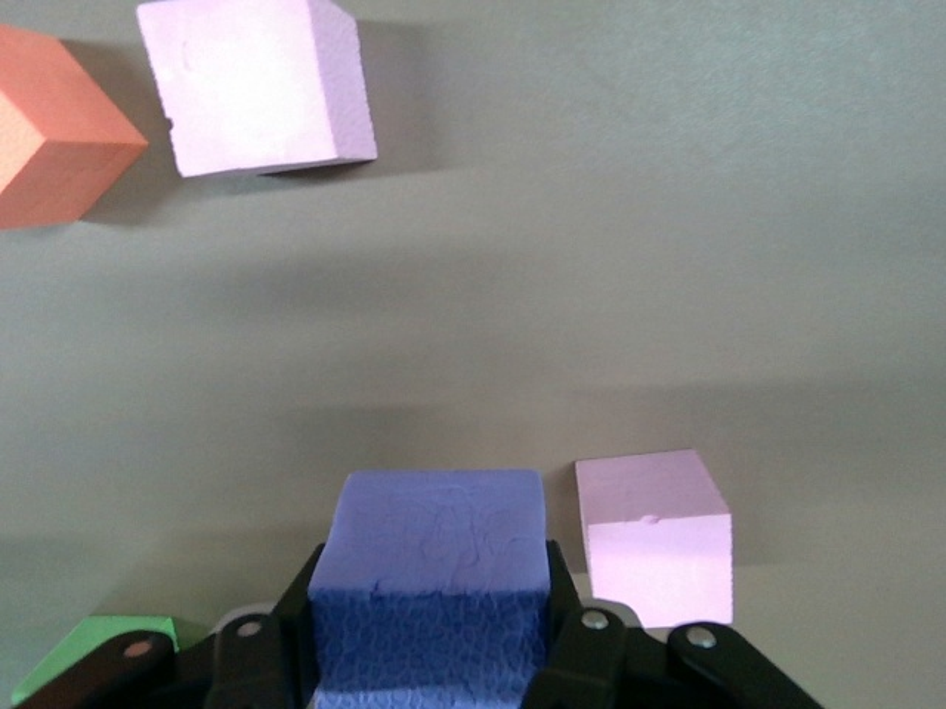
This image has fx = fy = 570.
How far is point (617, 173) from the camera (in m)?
0.258
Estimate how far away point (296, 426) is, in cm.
31.5
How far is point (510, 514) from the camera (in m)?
0.151
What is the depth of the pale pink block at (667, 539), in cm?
24.3
